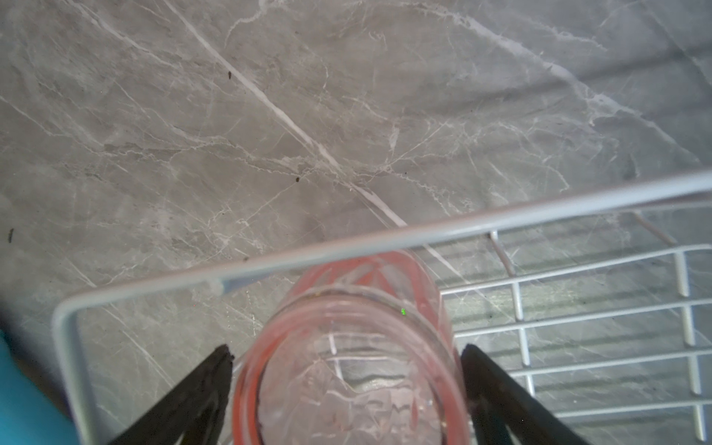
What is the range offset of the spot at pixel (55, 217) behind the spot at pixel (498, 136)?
0.046m
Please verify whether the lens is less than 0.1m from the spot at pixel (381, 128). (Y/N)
N
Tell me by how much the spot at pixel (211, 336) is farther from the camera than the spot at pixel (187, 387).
0.122m
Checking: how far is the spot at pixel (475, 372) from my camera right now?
0.085m
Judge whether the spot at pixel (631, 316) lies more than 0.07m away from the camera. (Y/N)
Y
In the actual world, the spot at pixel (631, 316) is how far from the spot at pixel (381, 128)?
0.193m
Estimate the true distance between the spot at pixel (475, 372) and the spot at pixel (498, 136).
0.133m
